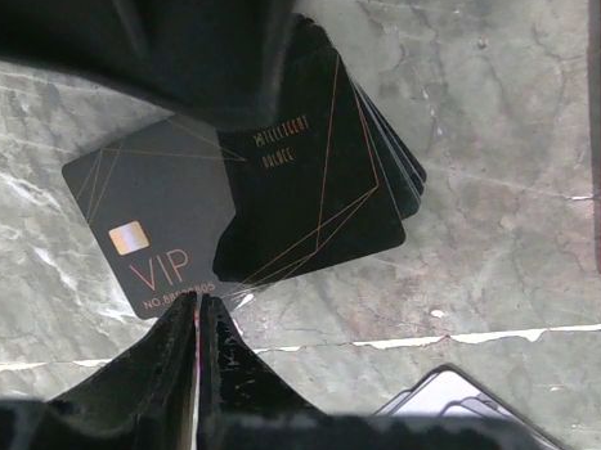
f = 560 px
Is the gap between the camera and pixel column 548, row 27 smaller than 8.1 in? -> yes
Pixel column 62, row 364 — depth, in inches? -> 7.4 in
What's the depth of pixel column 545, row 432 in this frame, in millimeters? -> 171 mm
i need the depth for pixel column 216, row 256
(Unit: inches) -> 6.3 in
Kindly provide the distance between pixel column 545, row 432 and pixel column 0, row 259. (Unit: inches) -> 7.0 in
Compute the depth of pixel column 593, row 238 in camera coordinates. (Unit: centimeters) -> 14.9 cm
